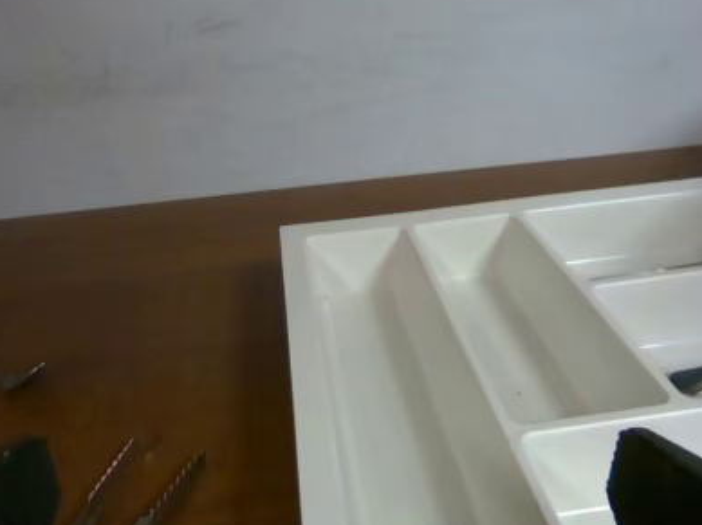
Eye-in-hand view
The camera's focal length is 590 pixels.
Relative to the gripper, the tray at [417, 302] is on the right.
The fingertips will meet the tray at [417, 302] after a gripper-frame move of 0.053 metres to the right, 0.128 metres down and 0.268 metres forward.
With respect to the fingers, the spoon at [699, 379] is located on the right.
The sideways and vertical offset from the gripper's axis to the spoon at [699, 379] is 0.210 metres to the right and 0.141 metres down.
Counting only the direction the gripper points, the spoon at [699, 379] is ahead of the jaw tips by 0.202 metres.
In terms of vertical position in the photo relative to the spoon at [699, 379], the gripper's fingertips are further down.
